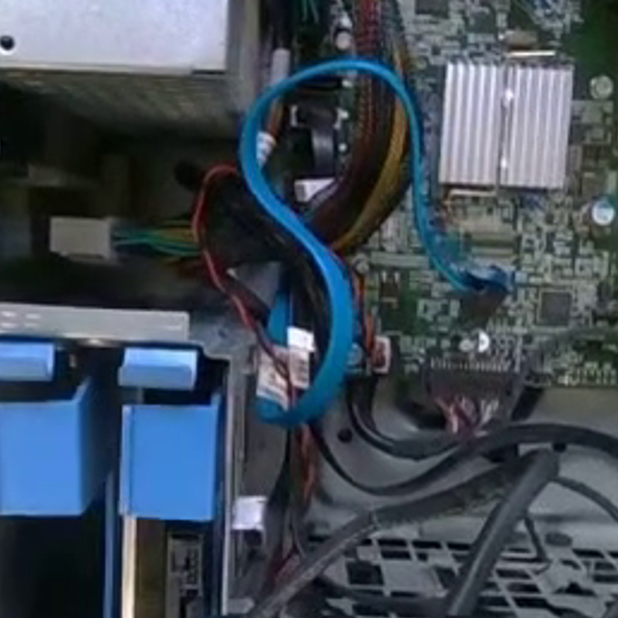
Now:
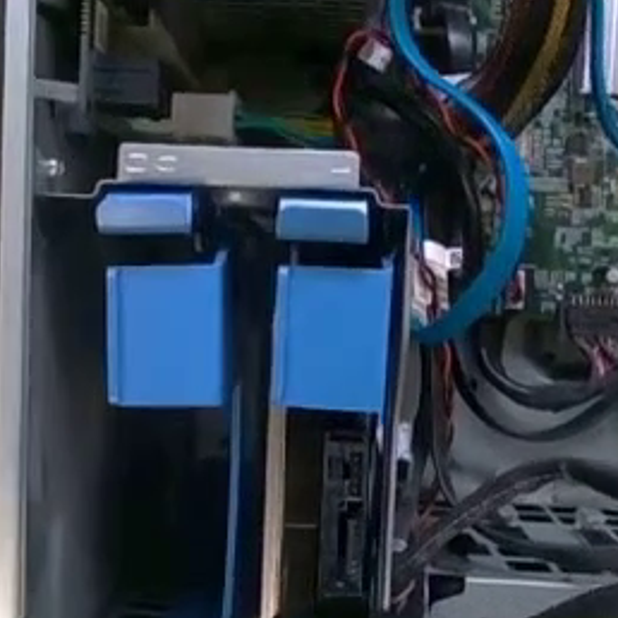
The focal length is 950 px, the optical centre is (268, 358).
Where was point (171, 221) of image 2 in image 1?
[34, 373]
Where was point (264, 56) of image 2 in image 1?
[159, 144]
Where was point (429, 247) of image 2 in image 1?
[294, 334]
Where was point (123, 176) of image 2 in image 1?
out of view
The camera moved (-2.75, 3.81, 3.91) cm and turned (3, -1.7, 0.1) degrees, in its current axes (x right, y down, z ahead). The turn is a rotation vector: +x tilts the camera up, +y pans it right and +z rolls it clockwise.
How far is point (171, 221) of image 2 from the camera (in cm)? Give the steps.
In image 1: (34, 373)
Lens distortion: small
Without the rotation = (34, 373) rotated by (-3, 1.7, -0.1) degrees = (63, 423)
Disparity in y = 423 - 221 = 202 px
Pixels from centre = 423 - 358 = 65 px
Depth = (focal length × move down - pixels from centre × move ahead) / disparity = (950 × 3.81 - 65 × 3.91) / 202 = (3619.5 - 254.15) / 202 = 3365.35 / 202 = 16.7 cm
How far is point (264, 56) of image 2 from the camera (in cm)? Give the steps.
In image 1: (159, 144)
Lens distortion: small
Without the rotation = (159, 144) rotated by (-3, 1.7, -0.1) degrees = (188, 196)
Disparity in y = 196 - 56 = 140 px
Pixels from centre = 196 - 358 = -162 px
Depth = (focal length × move down - pixels from centre × move ahead) / disparity = (950 × 3.81 - (-162) × 3.91) / 140 = (3619.5 - (-633.42)) / 140 = 4252.92 / 140 = 30.4 cm
